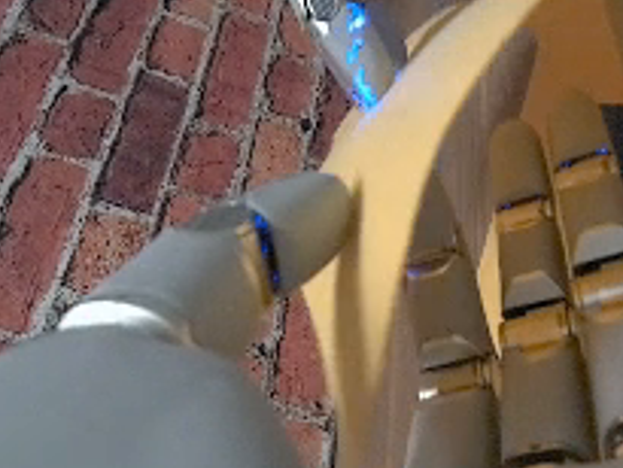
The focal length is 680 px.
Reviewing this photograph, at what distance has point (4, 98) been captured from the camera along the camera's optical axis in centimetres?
80.7

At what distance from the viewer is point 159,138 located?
0.822 m

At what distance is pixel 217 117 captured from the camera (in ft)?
2.813

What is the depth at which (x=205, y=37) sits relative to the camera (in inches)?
36.22

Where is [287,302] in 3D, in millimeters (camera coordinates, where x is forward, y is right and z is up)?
(741, -21, -70)

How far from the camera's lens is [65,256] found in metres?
0.719

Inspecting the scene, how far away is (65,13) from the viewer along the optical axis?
89.0 centimetres

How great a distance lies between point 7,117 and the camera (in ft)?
2.608

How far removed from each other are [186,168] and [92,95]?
0.424 feet

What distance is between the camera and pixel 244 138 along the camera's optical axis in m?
0.848

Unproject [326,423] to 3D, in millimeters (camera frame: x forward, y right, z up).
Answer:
(675, 19, -176)

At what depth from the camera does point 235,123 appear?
2.815ft

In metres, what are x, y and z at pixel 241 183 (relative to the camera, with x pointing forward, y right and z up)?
(0.811, -0.072, 0.049)
